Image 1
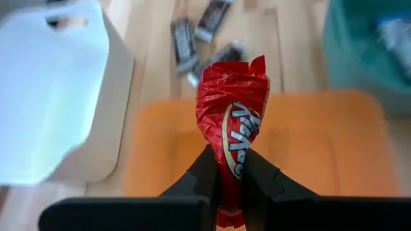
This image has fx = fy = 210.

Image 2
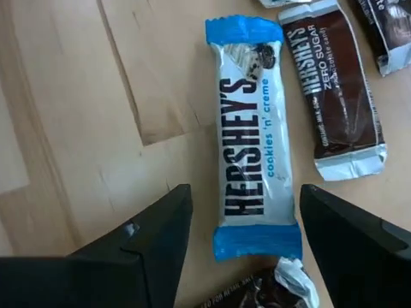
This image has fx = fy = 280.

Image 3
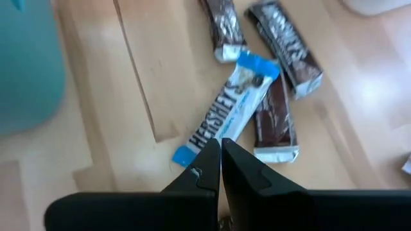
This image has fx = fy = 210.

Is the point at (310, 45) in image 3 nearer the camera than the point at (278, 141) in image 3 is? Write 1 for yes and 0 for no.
0
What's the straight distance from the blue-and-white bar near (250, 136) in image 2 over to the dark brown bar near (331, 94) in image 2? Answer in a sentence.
The real-world distance between the blue-and-white bar near (250, 136) in image 2 and the dark brown bar near (331, 94) in image 2 is approximately 3.7 centimetres.
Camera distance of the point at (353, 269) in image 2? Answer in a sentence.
Looking through the camera, the point at (353, 269) in image 2 is about 7.1 centimetres away.
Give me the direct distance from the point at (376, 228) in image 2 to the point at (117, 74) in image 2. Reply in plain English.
Straight-line distance, the point at (376, 228) in image 2 to the point at (117, 74) in image 2: 10.2 centimetres.
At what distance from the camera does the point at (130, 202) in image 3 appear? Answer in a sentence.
The distance between the lens and the point at (130, 202) in image 3 is 3.4 centimetres.
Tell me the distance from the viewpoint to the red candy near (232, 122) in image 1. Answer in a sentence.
The scene depth at the red candy near (232, 122) in image 1 is 8.5 centimetres.
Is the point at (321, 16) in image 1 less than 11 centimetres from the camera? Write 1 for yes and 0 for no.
0
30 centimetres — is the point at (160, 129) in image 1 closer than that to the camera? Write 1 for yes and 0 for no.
1
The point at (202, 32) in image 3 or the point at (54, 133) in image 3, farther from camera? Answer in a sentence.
Given the point at (202, 32) in image 3 and the point at (54, 133) in image 3, the farther one from the lens is the point at (202, 32) in image 3.
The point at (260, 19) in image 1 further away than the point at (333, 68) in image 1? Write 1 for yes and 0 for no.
1
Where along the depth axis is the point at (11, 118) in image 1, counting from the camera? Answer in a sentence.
The camera is separated from the point at (11, 118) in image 1 by 24.6 centimetres.
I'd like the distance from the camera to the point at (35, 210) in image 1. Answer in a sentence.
The point at (35, 210) in image 1 sits 24.3 centimetres from the camera.
